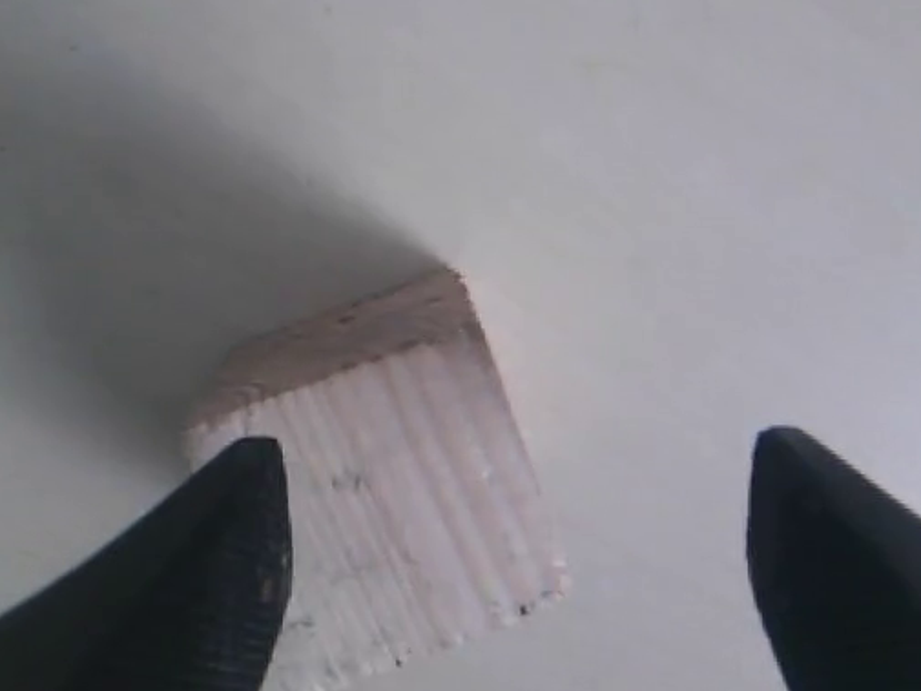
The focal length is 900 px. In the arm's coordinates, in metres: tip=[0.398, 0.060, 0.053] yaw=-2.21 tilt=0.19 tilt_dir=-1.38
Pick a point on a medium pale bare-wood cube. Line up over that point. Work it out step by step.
Medium pale bare-wood cube: at (424, 538)
Spot straight below the gripper: (493, 415)
Gap right in the image ≈ -0.011 m
Gap up in the image ≈ -0.021 m
Image right, in the arm's axes = (cos(yaw), sin(yaw)) = (cos(-2.21), sin(-2.21)) = (-0.597, -0.803)
Image up, in the arm's axes = (-sin(yaw), cos(yaw)) = (0.803, -0.597)
Move = gap right × image right + gap up × image up = -0.011 × (-0.597, -0.803) + (-0.021) × (0.803, -0.597) = (-0.010, 0.021) m
New position = tip + move = (0.398, 0.060) + (-0.010, 0.021) = (0.388, 0.081) m
Length of the move = √((-0.010)² + 0.021²) = 0.023 m
Lined up before the move (within 0.02 m)? 0.023 ≥ 0.02, so no
